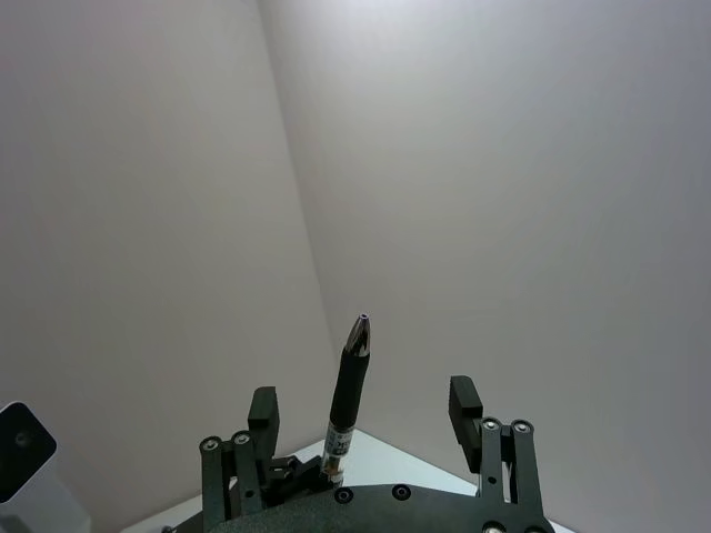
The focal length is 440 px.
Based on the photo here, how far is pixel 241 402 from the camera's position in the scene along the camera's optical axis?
34.95 inches

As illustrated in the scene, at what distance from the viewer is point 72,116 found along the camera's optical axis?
73.0 centimetres

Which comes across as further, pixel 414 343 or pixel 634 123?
pixel 414 343

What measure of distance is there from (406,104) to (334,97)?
192 millimetres

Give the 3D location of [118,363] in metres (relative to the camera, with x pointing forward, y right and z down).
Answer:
(0.769, -0.415, 0.172)

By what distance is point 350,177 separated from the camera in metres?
0.804

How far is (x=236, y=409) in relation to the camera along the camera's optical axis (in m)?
0.879

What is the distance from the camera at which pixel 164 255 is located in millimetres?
808

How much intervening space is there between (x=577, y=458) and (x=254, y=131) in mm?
788

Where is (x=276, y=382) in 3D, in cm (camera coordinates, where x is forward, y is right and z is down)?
(92.6, -16.3, 24.5)

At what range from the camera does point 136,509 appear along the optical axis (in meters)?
0.792

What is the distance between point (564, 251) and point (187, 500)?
2.633ft

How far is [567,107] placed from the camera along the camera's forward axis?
44.9cm

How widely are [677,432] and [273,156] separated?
796mm

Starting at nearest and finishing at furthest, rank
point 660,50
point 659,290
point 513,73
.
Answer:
point 660,50, point 659,290, point 513,73

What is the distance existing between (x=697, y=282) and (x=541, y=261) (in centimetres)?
15.8

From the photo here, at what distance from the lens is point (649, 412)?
0.449m

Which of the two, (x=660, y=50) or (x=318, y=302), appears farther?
(x=318, y=302)

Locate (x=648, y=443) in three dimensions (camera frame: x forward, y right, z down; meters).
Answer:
(0.457, 0.312, 0.187)

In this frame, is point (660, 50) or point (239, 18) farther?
point (239, 18)

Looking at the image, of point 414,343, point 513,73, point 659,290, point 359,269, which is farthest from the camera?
point 359,269

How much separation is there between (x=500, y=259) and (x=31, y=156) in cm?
74.4

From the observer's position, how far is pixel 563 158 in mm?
468
